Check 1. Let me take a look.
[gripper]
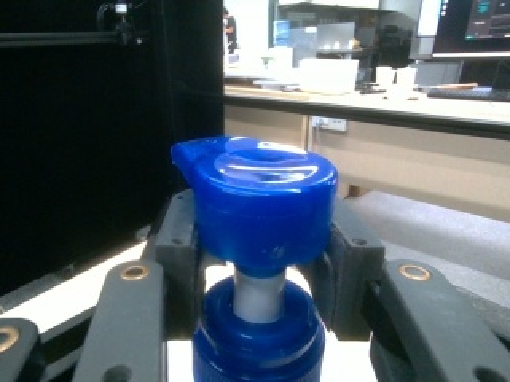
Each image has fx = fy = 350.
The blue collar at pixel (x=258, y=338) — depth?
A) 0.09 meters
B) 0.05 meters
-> A)
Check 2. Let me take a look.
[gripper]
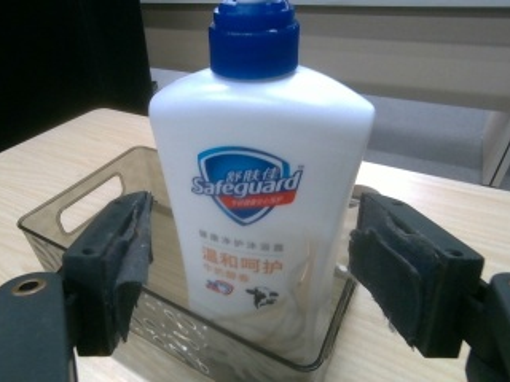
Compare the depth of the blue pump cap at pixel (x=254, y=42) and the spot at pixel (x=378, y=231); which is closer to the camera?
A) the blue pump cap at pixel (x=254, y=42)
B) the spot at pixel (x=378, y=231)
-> B)
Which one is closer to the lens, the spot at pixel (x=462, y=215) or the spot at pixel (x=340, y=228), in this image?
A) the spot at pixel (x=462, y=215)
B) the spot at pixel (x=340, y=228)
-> B)
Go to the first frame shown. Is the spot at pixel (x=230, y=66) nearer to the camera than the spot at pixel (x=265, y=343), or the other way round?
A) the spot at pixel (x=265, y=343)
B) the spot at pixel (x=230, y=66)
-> A)
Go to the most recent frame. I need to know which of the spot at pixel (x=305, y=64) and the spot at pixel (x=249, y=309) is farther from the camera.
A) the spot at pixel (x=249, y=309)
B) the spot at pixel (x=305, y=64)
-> B)
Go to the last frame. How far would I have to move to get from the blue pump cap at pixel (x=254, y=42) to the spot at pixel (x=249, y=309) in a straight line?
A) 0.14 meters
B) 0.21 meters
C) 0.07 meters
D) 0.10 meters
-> A)
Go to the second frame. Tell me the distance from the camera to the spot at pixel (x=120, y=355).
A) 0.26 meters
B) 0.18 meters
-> A)
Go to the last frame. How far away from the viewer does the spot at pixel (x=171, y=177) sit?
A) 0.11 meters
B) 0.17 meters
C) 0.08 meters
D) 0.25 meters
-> B)
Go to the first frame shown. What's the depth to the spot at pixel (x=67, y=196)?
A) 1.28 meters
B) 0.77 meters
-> A)
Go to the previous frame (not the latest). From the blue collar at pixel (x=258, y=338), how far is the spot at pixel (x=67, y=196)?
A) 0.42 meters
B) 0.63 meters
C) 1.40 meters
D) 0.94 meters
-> C)
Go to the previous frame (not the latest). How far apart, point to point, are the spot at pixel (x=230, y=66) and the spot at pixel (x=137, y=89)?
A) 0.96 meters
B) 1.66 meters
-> A)
